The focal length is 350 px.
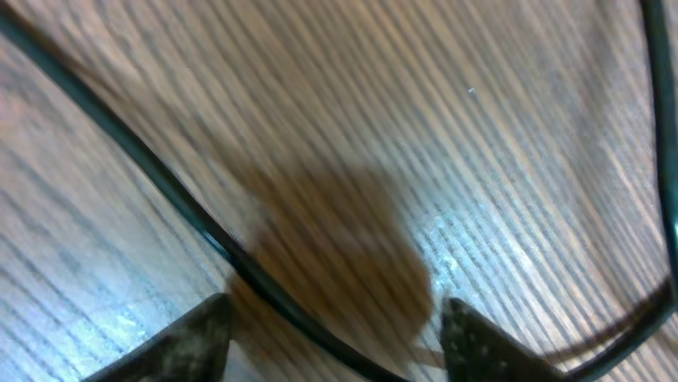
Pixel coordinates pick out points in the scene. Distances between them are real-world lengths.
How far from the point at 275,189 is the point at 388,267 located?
0.041 metres

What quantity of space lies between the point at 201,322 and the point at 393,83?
7.9 cm

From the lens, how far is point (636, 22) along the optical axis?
0.346 feet

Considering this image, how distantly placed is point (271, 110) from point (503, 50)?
71 mm

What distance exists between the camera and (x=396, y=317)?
0.352ft

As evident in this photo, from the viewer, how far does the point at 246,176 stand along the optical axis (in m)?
0.098

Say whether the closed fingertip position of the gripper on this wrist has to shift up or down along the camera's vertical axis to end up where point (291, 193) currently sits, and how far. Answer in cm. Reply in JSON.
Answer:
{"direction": "up", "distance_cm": 3.3}

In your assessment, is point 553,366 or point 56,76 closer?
point 56,76

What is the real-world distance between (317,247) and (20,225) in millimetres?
82

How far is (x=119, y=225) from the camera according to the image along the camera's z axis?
0.315 ft

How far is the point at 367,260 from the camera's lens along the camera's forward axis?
0.104 m

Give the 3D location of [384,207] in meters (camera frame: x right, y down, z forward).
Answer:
(0.013, 0.005, 0.103)

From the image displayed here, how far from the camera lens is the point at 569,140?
0.107 metres

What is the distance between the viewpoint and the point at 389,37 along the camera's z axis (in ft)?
0.322

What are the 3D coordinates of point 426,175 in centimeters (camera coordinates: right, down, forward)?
(2.6, -0.5, 10.4)

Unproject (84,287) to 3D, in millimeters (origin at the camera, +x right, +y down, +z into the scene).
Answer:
(-73, 27, 97)

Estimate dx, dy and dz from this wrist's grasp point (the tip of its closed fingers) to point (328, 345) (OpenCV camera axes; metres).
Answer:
(-0.002, 0.013, 0.010)

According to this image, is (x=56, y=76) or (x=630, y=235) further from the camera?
(x=630, y=235)

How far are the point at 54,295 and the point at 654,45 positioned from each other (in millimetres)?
194

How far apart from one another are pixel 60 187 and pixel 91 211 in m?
0.010

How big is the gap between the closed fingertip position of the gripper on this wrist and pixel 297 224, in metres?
0.027

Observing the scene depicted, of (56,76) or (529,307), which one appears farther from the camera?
(529,307)

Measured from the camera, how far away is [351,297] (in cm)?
10.5

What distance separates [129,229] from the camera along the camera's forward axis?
97 millimetres

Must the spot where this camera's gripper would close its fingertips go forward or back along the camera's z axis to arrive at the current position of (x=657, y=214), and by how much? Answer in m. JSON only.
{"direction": "forward", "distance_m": 0.018}
